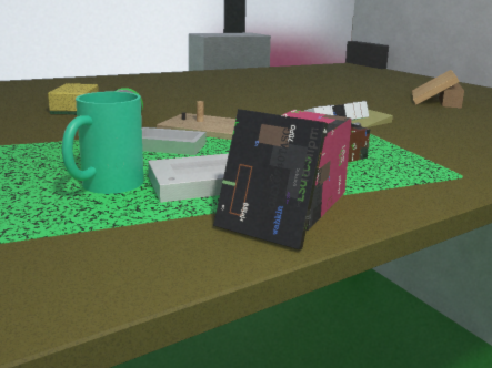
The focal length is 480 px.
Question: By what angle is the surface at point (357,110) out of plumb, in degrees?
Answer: ~22°

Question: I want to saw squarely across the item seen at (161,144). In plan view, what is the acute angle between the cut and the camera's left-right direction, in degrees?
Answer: ~79°

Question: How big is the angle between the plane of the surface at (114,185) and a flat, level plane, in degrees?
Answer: ~90°

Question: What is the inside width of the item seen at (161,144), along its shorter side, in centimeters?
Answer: ~4.1 cm

